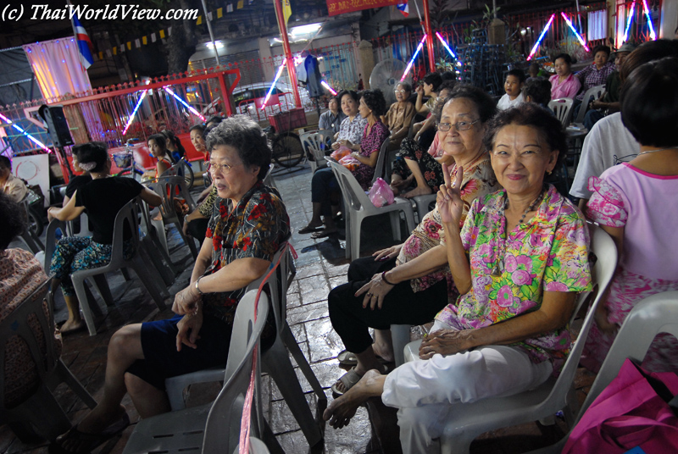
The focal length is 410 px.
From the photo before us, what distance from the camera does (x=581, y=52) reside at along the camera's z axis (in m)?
14.4

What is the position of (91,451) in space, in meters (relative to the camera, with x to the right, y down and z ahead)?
(-1.16, 1.06, 1.94)

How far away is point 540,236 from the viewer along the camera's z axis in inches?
53.4

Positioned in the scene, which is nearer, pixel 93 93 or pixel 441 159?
pixel 441 159

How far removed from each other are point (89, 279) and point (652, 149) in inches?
170

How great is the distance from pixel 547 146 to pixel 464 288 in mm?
610

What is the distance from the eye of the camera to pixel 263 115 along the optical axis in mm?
11438

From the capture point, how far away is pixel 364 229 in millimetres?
4398

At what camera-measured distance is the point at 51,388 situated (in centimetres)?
212

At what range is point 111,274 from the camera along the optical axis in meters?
4.47

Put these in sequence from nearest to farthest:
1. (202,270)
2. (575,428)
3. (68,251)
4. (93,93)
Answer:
1. (575,428)
2. (202,270)
3. (68,251)
4. (93,93)

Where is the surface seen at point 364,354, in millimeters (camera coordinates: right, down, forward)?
(123, 627, 2031)

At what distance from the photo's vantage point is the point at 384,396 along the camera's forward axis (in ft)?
4.25

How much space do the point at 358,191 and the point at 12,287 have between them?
227cm

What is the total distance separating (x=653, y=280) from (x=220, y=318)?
1671 millimetres

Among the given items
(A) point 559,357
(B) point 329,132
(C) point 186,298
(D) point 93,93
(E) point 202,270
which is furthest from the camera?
(D) point 93,93

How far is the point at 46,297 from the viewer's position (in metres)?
2.09

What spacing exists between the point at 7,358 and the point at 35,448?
0.63m

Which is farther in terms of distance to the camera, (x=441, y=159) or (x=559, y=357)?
(x=441, y=159)

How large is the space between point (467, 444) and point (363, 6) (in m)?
11.9

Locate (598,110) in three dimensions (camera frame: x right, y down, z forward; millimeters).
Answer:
(3277, -1470, 5215)

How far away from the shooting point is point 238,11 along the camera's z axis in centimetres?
1803

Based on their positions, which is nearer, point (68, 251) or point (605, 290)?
point (605, 290)
